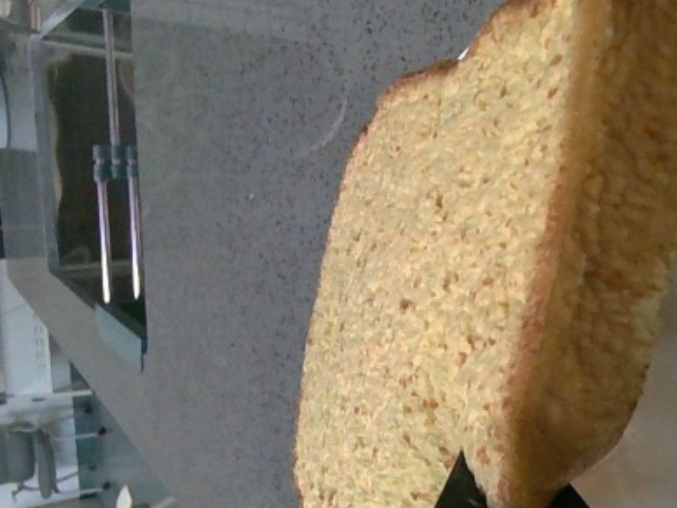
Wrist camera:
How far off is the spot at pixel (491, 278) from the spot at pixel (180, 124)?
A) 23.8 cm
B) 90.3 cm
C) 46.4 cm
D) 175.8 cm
C
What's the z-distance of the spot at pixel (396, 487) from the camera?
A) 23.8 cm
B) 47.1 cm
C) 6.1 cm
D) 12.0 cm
D
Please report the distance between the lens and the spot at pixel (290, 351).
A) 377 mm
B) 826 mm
A
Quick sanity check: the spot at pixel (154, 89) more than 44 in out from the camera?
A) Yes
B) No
B
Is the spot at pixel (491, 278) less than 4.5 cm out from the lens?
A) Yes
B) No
B
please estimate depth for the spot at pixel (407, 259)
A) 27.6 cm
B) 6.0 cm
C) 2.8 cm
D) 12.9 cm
D
